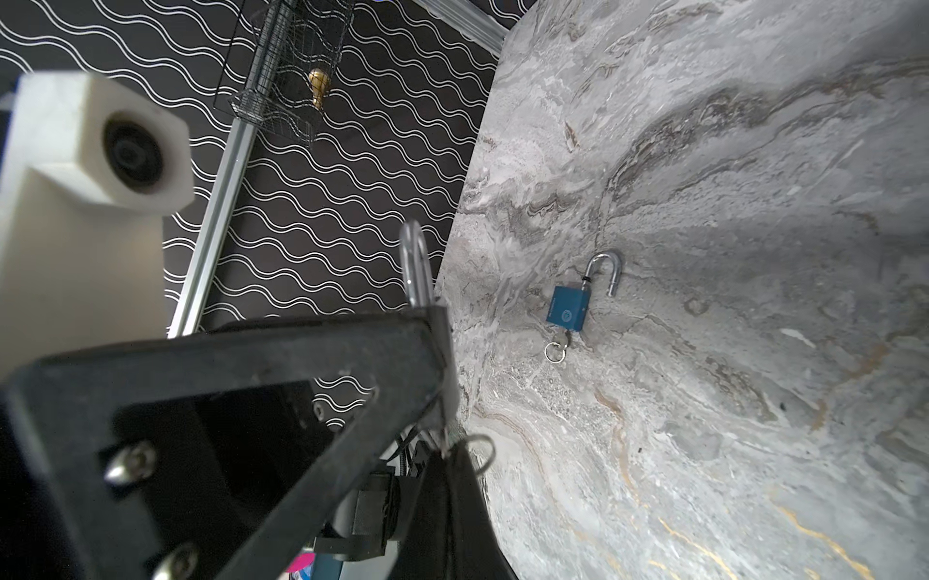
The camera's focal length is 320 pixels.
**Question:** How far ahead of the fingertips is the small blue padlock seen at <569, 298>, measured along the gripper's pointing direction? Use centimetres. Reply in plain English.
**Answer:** That'd be 19.8 centimetres.

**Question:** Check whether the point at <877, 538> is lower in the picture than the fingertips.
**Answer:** Yes.

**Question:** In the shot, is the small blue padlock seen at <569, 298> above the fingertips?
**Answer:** Yes.

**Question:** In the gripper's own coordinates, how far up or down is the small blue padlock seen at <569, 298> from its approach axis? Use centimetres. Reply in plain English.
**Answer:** The up/down move of the end effector in its own frame that lines it up with the small blue padlock seen at <569, 298> is 6.0 centimetres down.

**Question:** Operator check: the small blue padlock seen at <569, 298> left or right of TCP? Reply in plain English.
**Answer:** For the small blue padlock seen at <569, 298>, it's right.

